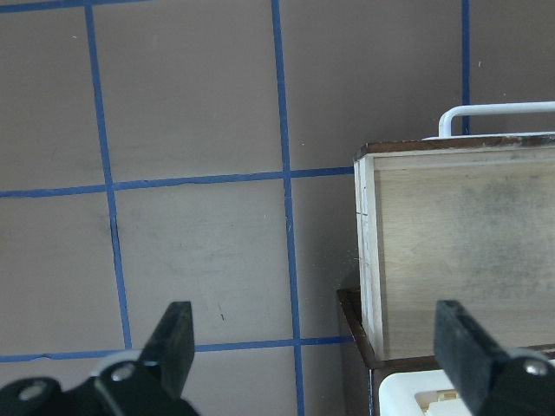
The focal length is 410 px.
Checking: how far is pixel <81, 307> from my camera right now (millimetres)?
566 millimetres
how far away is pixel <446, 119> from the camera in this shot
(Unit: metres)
0.394 metres
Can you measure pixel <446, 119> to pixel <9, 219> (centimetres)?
56.3 centimetres
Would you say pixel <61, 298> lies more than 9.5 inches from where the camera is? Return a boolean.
true
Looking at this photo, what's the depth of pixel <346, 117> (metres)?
0.534 metres
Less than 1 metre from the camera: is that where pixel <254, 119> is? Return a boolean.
true
